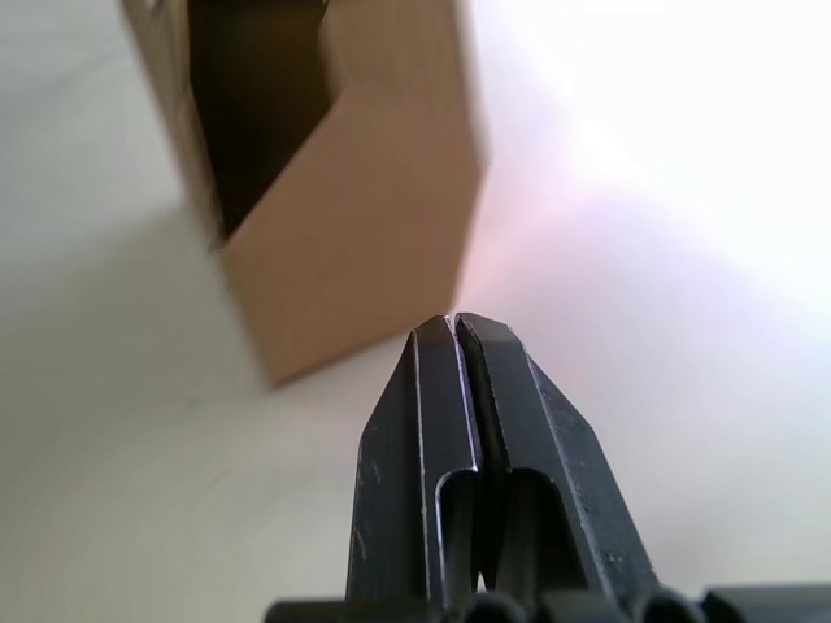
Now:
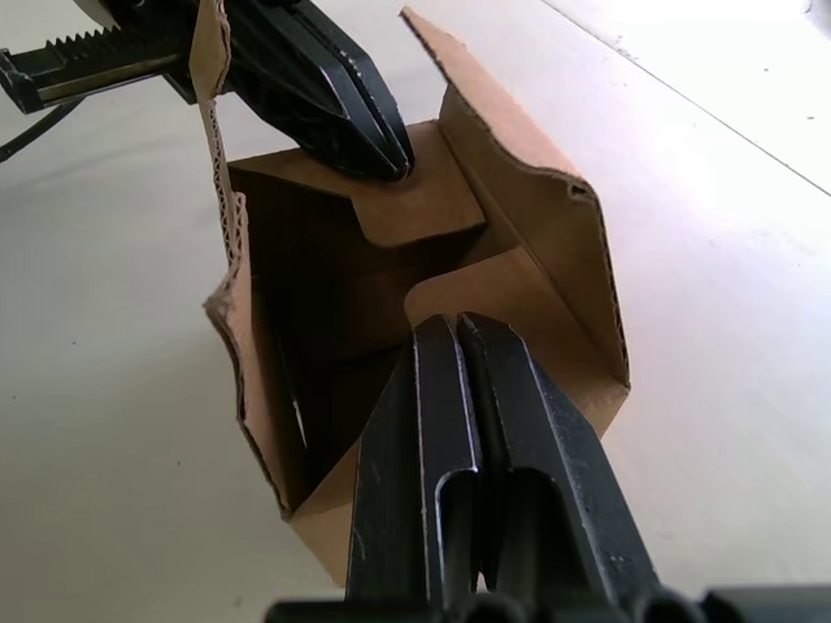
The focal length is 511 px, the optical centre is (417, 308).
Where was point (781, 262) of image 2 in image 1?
[623, 129]
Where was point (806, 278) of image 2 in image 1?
[642, 139]
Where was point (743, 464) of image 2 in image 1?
[585, 272]
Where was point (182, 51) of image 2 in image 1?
out of view
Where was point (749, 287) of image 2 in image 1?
[597, 149]
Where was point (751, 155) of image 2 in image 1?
[604, 48]
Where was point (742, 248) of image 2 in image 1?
[593, 120]
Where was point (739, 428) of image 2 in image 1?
[584, 249]
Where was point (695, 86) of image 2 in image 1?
out of view
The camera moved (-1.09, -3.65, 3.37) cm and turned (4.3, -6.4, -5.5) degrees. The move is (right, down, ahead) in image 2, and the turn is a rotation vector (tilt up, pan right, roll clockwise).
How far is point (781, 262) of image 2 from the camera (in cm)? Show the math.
Match in image 1: (623, 129)
Lens distortion: small
Without the rotation = (623, 129) rotated by (-4.3, 6.4, 5.5) degrees = (702, 186)
Shift in x = 702 − 781 = -79 px
Pixels from centre = 702 − 417 = 285 px
Depth = (focal length × move right − pixels from centre × move ahead) ÷ shift = (511 × (-1.09) − 285 × 3.37) ÷ (-79) = (-556.99 − 960.45) ÷ (-79) = -1517.44 ÷ (-79) = 19.2 cm
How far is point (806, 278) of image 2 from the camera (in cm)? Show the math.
Match in image 1: (642, 139)
Lens distortion: small
Without the rotation = (642, 139) rotated by (-4.3, 6.4, 5.5) degrees = (723, 198)
Shift in x = 723 − 806 = -83 px
Pixels from centre = 723 − 417 = 306 px
Depth = (focal length × move right − pixels from centre × move ahead) ÷ shift = (511 × (-1.09) − 306 × 3.37) ÷ (-83) = (-556.99 − 1031.22) ÷ (-83) = -1588.21 ÷ (-83) = 19.1 cm
